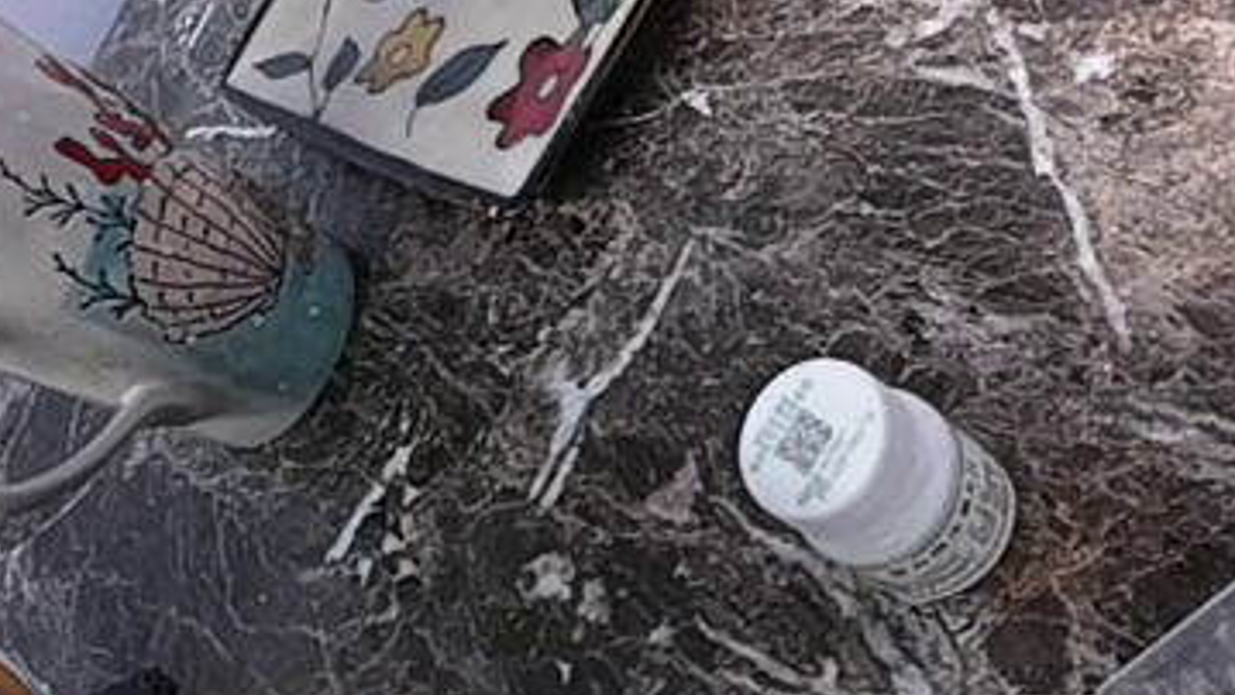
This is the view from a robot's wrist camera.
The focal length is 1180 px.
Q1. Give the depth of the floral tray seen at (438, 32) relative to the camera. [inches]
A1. about 13.7 inches

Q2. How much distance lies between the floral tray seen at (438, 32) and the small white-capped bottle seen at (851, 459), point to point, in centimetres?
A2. about 24.1 centimetres

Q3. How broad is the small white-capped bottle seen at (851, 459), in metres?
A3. about 0.028 metres

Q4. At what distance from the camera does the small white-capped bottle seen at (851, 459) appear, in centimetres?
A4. about 16.3 centimetres

